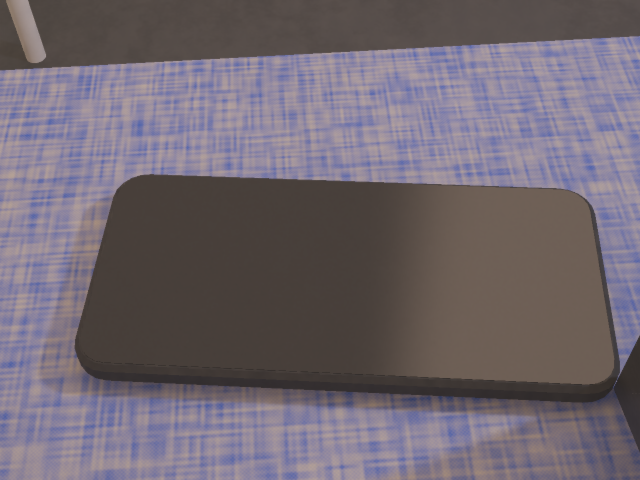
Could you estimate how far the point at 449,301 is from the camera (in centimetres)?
25.9

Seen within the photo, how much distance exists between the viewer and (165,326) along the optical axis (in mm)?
256

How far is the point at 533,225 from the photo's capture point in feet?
0.906

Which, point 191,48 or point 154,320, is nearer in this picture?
point 154,320

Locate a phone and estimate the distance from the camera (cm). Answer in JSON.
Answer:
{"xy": [351, 289], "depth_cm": 26.2}

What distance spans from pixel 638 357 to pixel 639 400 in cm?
1.2

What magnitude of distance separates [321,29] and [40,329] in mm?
1123

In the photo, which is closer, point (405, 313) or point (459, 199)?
point (405, 313)

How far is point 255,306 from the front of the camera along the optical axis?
0.259 m

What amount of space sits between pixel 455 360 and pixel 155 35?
1169mm

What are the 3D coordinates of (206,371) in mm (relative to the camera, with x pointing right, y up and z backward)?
(-31, -36, -247)

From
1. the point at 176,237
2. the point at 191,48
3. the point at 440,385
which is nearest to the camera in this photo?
the point at 440,385

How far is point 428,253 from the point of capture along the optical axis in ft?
0.886

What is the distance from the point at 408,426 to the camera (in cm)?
24.4

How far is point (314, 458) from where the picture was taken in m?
0.239

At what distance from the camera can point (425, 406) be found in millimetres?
248

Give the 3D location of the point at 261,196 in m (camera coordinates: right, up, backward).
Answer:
(-0.019, 0.014, -0.285)

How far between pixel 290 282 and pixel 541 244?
0.077 metres
